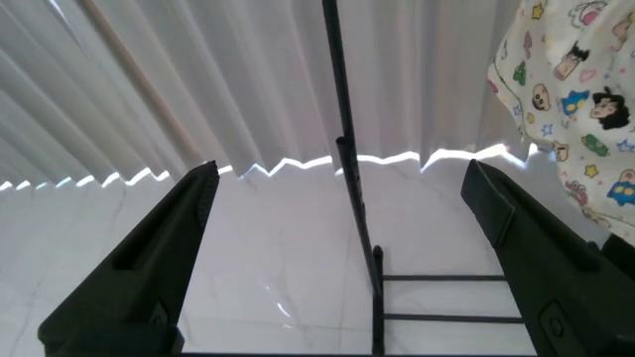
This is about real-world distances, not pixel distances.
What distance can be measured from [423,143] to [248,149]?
2.811 feet

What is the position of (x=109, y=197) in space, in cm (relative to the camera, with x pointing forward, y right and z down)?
(178.6, -116.8, 9.2)

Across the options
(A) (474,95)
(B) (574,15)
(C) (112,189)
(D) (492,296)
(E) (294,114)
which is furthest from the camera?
(C) (112,189)

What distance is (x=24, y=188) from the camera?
2000 millimetres

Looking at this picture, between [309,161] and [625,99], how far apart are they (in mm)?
1269

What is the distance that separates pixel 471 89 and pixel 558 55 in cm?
77.7

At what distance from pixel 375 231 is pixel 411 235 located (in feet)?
0.464

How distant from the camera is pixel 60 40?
49.91 inches

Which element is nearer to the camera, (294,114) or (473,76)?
(473,76)

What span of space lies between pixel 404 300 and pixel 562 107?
793 millimetres

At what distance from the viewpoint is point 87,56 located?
127.7 cm

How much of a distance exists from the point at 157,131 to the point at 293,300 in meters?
1.013

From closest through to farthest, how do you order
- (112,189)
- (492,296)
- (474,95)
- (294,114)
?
(492,296), (474,95), (294,114), (112,189)

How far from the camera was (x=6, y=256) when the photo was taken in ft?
5.460

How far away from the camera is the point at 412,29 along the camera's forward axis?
43.21 inches

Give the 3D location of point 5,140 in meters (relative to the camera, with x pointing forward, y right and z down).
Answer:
(1.767, -1.749, -0.233)

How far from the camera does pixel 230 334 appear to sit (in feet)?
3.802

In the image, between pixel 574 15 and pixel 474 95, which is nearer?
pixel 574 15

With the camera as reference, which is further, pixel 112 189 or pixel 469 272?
pixel 112 189

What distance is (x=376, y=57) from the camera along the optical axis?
1198mm

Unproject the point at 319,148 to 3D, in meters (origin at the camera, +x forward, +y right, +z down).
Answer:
(1.589, 0.015, -0.163)

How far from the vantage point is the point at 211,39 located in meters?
1.205

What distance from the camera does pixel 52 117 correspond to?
5.247ft
